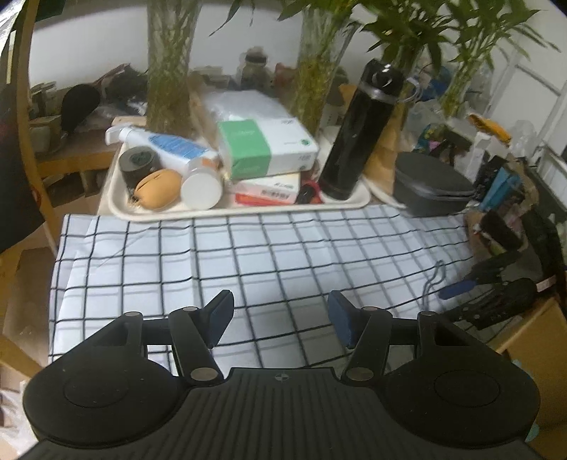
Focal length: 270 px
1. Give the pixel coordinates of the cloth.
x=248, y=255
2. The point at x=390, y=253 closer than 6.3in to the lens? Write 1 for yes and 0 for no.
0
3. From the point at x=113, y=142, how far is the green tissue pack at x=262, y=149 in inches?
11.2in
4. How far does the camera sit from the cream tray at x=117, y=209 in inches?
12.1in
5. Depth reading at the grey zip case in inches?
16.6in
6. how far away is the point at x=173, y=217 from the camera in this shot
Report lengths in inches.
12.8in
